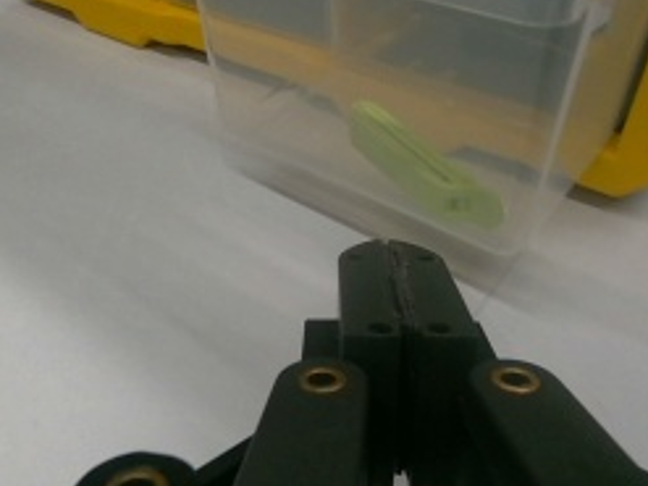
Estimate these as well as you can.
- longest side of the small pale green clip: 4.8 cm
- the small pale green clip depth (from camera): 15.0 cm
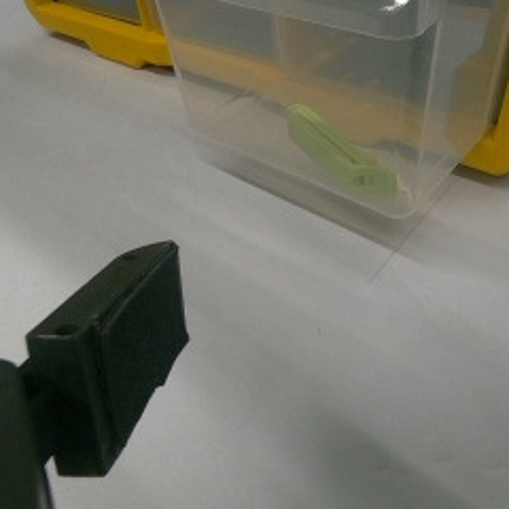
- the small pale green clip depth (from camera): 15.9 cm
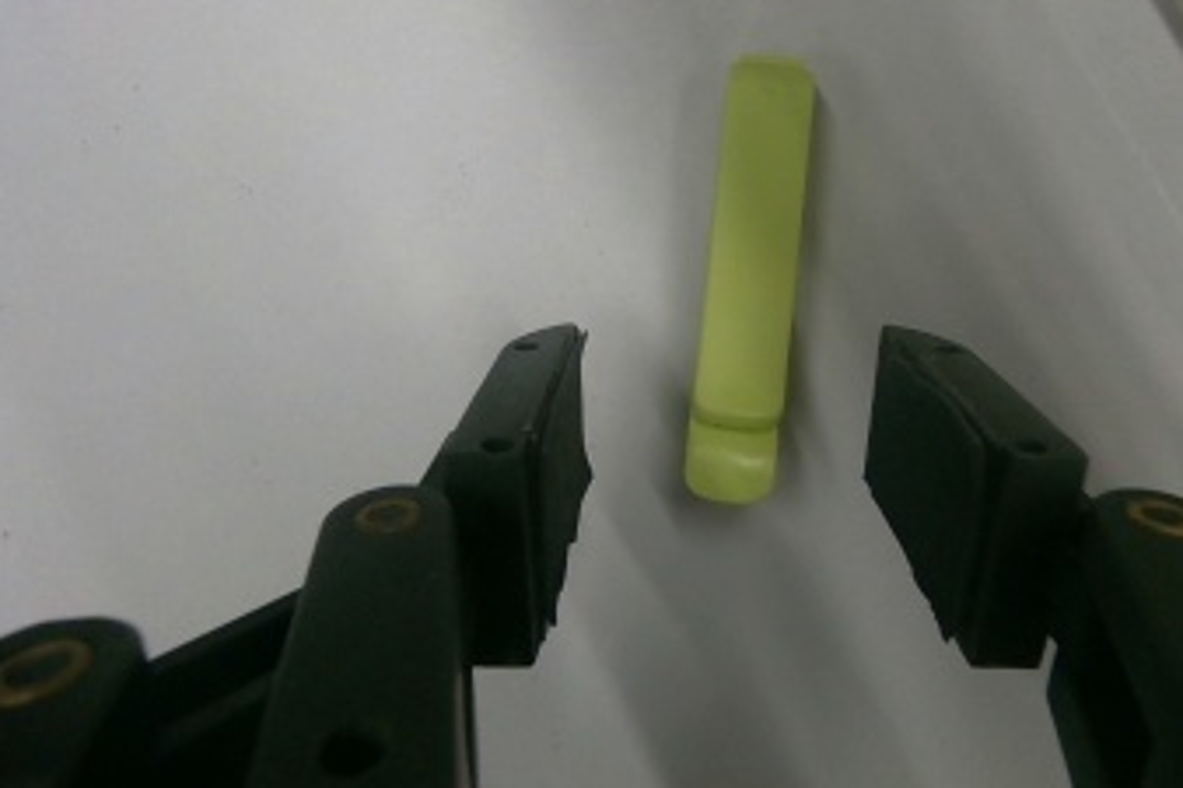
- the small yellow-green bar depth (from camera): 11.2 cm
